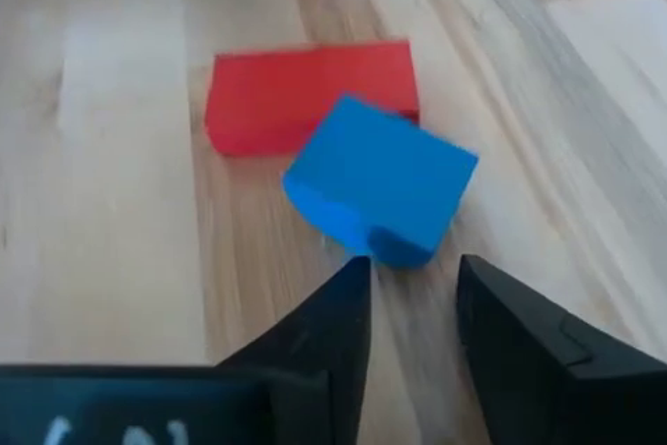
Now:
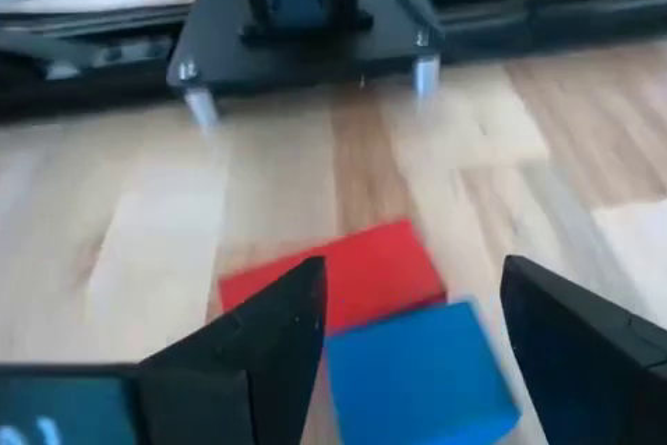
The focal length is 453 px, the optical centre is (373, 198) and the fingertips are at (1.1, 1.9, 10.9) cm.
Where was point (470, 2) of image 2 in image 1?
out of view
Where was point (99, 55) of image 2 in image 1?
out of view
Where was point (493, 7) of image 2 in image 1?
out of view
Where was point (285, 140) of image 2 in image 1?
out of view
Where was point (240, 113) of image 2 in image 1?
out of view
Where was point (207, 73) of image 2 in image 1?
out of view
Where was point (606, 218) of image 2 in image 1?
[558, 10]
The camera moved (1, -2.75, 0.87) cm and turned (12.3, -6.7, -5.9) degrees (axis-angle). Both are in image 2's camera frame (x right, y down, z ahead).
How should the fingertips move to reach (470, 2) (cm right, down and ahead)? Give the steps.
In image 1: out of view, so can't triangulate
Depth ≈ 21.7 cm
Right of the camera = (x − centre x) × depth / focal length = (470 − 373) × 21.7 / 453 = 4.6 cm
Down from the camera = (y − centre y) × depth / focal length = (2 − 198) × 21.7 / 453 = -9.4 cm
From the fingertips = (right, down, depth) − fingertips = (4.6, -9.4, 21.7) − (1.1, 1.9, 10.9) = (3.5, -11.3, 10.8) cm
Between the fingers? no
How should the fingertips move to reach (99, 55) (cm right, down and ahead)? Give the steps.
In image 1: out of view, so can't triangulate
Depth ≈ 21.2 cm
Right of the camera ≈ -13.0 cm
Down from the camera ≈ -6.8 cm
From the fingertips = (right, down, depth) − fingertips = (-13.0, -6.8, 21.2) − (1.1, 1.9, 10.9) = (-14.1, -8.7, 10.3) cm
Between the fingers? no
